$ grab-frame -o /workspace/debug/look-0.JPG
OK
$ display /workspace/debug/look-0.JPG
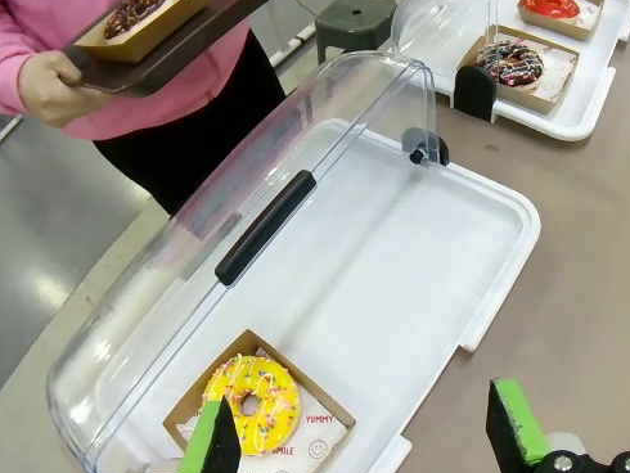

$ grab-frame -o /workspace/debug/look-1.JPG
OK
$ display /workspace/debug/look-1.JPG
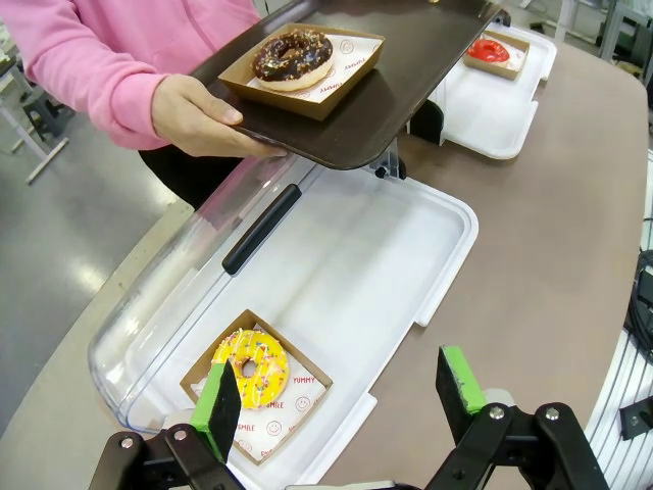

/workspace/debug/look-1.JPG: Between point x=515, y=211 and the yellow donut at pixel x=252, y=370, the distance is 42 cm.
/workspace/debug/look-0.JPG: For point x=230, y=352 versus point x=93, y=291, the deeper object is point x=93, y=291.
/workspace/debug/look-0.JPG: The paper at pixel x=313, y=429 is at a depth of 41 cm.
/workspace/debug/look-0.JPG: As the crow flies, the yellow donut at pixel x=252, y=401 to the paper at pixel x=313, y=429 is 6 cm.
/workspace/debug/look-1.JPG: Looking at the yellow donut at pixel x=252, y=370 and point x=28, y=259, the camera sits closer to the yellow donut at pixel x=252, y=370.
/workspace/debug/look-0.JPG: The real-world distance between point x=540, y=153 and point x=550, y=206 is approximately 8 cm.
